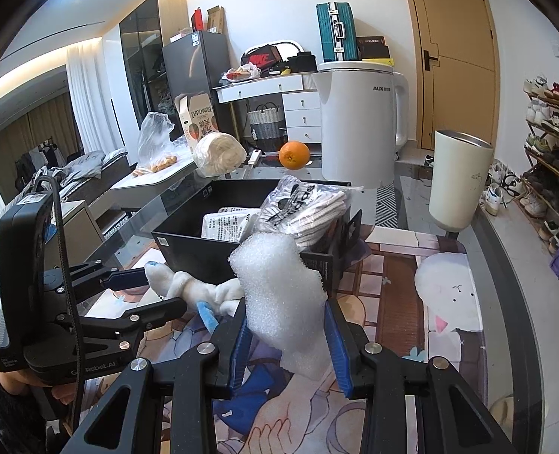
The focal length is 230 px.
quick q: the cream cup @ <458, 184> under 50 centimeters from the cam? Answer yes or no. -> Yes.
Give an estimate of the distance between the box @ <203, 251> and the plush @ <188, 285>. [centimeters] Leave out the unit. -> 3.2
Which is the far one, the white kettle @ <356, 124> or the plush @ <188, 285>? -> white kettle
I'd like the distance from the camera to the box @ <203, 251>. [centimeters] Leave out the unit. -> 18.9
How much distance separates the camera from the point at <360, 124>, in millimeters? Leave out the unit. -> 329
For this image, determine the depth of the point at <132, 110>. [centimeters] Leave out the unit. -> 231.5
